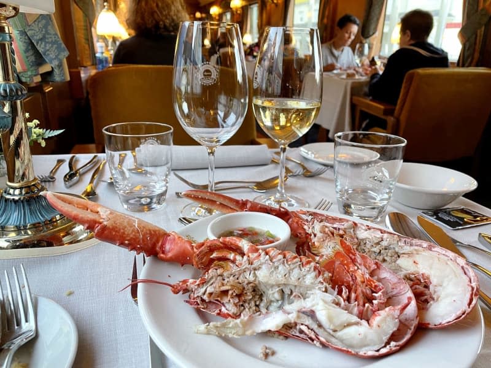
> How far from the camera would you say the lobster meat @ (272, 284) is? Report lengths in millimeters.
around 399 millimetres
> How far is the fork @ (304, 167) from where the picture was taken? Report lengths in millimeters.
around 756 millimetres
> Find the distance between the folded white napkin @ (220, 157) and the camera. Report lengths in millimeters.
around 756 millimetres
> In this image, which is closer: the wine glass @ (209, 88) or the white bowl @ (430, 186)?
the wine glass
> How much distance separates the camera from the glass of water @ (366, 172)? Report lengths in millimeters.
around 584 millimetres
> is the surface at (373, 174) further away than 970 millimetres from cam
nope
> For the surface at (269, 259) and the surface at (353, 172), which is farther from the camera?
the surface at (353, 172)
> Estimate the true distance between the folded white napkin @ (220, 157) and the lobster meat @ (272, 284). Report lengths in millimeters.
around 383 millimetres
